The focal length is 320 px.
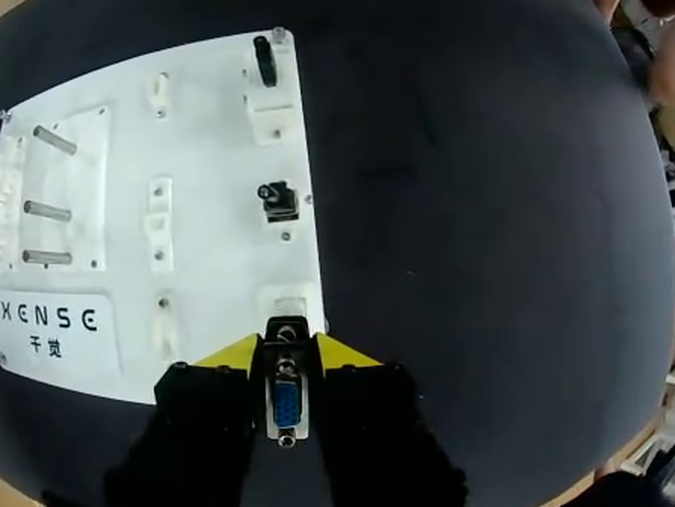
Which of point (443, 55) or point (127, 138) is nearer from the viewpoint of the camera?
point (127, 138)

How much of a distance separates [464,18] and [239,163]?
23.3 centimetres

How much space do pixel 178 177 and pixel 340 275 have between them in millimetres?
117

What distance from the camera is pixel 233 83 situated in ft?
0.593

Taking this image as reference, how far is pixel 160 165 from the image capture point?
175mm

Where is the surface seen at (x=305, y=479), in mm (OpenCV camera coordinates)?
(-17, 161, 184)

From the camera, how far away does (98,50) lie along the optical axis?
17.9 centimetres

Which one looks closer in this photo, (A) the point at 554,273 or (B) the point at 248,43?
(B) the point at 248,43

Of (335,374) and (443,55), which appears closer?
(335,374)

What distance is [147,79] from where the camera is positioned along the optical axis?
0.576ft

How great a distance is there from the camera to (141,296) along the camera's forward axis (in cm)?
17.2

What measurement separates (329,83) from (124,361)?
235 mm

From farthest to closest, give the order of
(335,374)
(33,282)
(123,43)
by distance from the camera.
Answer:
1. (123,43)
2. (33,282)
3. (335,374)

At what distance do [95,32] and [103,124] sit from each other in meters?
0.130

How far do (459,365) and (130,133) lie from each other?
275 millimetres

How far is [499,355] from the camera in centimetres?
20.0

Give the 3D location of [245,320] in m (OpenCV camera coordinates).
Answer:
(-0.052, 0.040, 0.178)

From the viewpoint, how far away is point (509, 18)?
21.5cm

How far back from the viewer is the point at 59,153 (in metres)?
0.162

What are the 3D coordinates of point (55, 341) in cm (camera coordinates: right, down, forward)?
(-20.3, 7.3, 16.0)

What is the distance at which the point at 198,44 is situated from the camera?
180 millimetres

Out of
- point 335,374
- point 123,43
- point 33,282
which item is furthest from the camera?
point 123,43

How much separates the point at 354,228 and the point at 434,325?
81 millimetres
